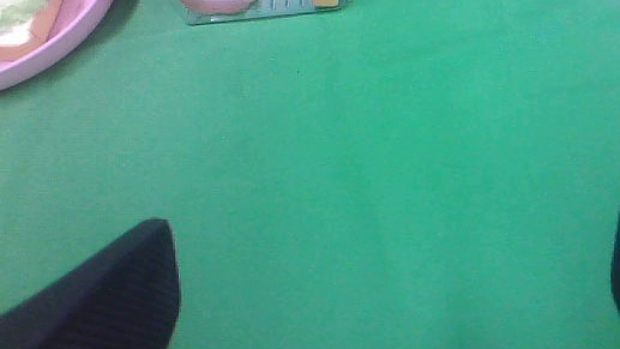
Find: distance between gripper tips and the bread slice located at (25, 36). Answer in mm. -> about 383mm
